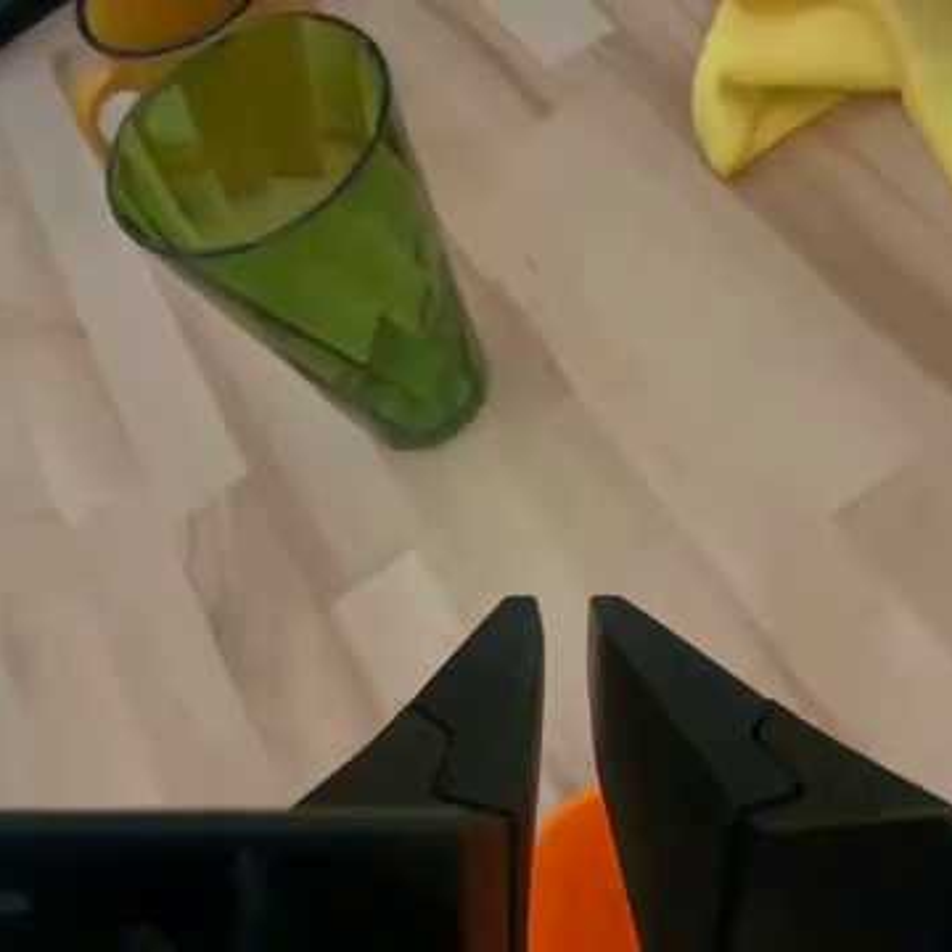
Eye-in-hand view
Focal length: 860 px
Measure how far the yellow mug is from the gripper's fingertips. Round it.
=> Around 40 cm
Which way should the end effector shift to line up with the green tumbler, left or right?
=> Left
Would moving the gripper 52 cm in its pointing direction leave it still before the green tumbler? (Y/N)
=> N
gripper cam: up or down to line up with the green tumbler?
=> Up
